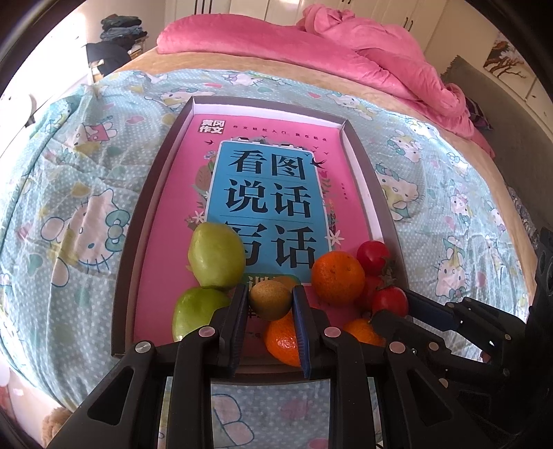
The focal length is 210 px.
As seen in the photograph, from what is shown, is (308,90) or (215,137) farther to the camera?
(308,90)

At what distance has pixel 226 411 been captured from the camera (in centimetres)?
11.4

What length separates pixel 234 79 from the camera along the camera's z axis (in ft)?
1.090

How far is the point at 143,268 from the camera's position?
14.5 centimetres

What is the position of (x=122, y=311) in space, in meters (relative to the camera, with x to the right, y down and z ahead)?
(-0.103, 0.051, 0.112)

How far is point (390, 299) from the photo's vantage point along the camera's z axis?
0.128 metres

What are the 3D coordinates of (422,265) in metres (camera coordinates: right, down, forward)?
(0.184, 0.035, 0.213)

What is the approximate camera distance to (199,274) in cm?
12.8

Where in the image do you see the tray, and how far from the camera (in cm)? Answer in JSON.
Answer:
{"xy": [151, 193], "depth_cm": 16.3}

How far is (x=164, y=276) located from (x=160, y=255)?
18mm

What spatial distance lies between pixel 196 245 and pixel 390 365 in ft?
0.405

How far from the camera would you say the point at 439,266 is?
0.220 metres

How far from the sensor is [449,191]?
1.039 feet

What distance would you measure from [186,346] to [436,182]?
45.8 cm

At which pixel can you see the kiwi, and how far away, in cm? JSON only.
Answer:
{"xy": [270, 299], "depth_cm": 10.9}

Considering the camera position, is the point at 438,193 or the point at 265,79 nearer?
the point at 438,193

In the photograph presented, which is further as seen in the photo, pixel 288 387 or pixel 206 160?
pixel 206 160

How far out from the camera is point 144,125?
0.225 metres

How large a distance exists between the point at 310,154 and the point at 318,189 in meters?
0.057
